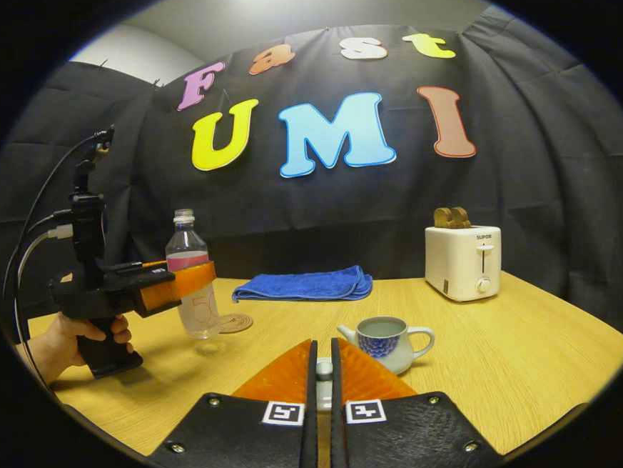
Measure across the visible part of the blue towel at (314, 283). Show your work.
True size ≈ 33.1 cm
Edge pixels: (242, 285), (371, 282)
Apparent size = √((371 − 242)² + (285 − 282)²) = 129 px
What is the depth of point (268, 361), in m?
0.27
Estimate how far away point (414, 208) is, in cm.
59.2
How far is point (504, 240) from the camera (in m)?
0.54
